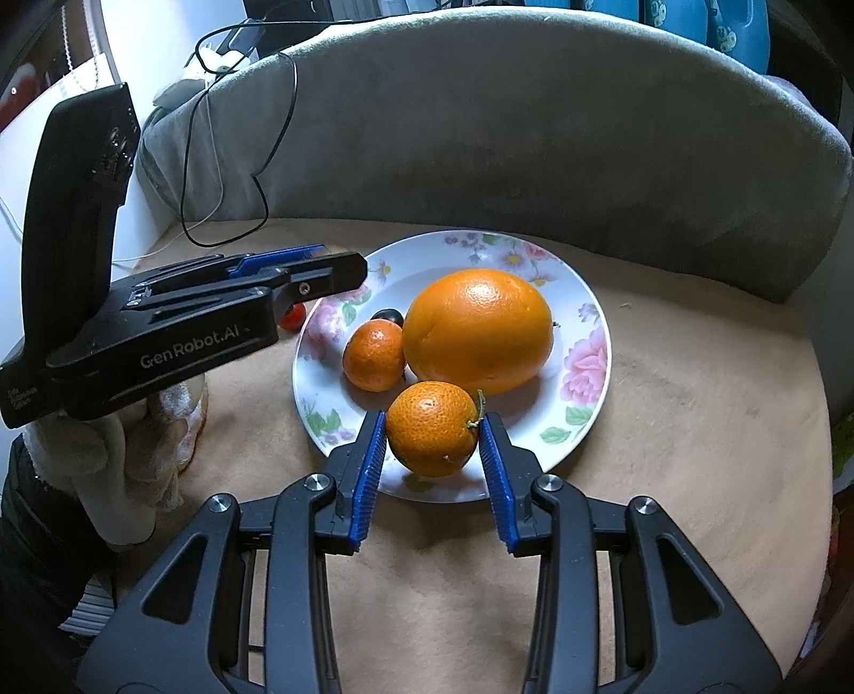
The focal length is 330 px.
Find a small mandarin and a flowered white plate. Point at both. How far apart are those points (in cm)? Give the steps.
Small mandarin: pixel (373, 356), depth ≈ 16.5 cm
Flowered white plate: pixel (587, 320), depth ≈ 16.7 cm
Offset across the image ≈ 11.8 cm
Depth offset = 16.7 - 16.5 = 0.2 cm
Straight-line distance = √(offset across the image² + depth offset²) = √(11.8² + 0.2²) = 11.8 cm
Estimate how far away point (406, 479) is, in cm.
13.5
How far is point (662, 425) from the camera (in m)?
0.147
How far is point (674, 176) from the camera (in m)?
0.157
